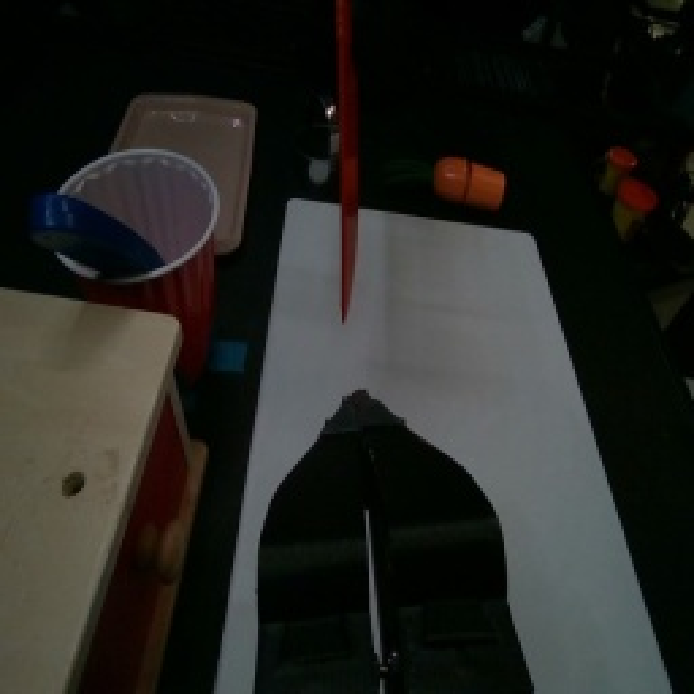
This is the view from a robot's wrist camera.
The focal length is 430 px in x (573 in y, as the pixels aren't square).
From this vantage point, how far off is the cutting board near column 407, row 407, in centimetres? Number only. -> 31.8
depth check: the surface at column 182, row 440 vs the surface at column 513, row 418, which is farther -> surface at column 513, row 418
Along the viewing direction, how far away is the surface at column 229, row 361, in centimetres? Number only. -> 32.1
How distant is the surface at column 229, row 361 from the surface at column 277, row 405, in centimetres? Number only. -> 4.8
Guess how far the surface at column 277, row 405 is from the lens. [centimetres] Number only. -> 30.8
